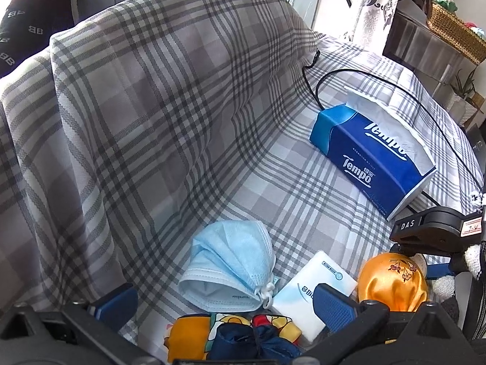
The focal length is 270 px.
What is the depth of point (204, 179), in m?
0.281
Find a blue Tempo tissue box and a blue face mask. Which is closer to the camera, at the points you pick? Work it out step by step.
Blue Tempo tissue box: at (371, 158), depth ≈ 29.0 cm
Blue face mask: at (227, 275), depth ≈ 21.9 cm
Depths: 21.9 < 29.0
Answer: blue face mask
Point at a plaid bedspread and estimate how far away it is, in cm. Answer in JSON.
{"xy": [160, 119], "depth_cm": 20.3}
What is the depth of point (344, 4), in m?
0.863
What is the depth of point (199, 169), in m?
0.267
